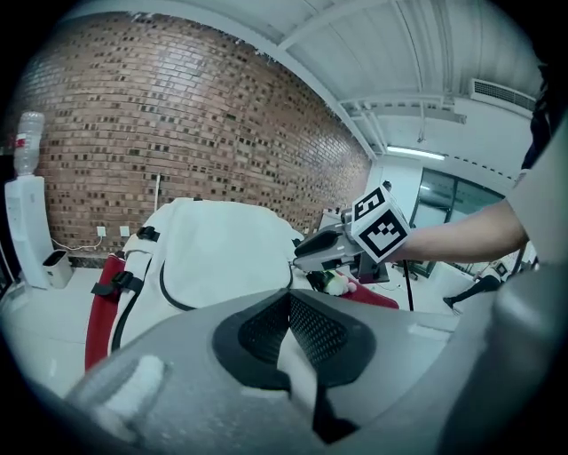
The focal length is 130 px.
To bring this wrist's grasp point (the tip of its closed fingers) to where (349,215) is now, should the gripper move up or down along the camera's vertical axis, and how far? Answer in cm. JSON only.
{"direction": "up", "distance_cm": 6.6}

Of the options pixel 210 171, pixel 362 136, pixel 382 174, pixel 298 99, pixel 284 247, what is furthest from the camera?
pixel 382 174

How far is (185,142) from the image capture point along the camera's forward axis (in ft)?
2.773

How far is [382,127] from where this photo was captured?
2.038 metres

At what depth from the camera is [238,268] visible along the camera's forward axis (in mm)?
212

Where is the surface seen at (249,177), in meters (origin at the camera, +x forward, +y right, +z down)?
(1.324, -0.378, -0.481)

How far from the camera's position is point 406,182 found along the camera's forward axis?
8.525ft

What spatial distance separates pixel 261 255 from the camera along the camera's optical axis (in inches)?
9.87

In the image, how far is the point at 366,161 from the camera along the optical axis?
2927mm

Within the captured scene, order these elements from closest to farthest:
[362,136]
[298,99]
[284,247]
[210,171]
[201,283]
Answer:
[201,283], [284,247], [210,171], [298,99], [362,136]

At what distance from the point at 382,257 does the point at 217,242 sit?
0.274 meters

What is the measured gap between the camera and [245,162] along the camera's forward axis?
1236mm

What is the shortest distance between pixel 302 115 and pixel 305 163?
2.067 feet

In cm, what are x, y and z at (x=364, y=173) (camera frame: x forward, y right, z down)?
(302.2, 199.3, -127.3)

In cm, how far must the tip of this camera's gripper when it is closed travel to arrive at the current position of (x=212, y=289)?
13.9

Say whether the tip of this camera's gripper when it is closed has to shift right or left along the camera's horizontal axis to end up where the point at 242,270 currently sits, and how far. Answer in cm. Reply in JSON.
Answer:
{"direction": "left", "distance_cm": 8.1}

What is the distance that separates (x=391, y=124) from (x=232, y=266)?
10.940 ft

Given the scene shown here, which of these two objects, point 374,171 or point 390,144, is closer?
point 390,144

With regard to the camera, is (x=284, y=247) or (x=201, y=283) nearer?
(x=201, y=283)

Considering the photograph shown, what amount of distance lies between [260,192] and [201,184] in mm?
627

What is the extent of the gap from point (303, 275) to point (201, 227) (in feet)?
0.780

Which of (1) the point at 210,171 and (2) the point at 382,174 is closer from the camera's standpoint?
(1) the point at 210,171

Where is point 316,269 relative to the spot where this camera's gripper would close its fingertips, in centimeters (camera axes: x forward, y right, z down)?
(11.2, 4.4, 2.7)

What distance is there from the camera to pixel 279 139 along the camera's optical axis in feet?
4.466

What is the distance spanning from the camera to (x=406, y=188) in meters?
2.627

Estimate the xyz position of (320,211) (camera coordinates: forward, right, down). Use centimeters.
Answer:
(233.9, 61.8, -20.8)

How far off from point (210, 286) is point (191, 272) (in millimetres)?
41
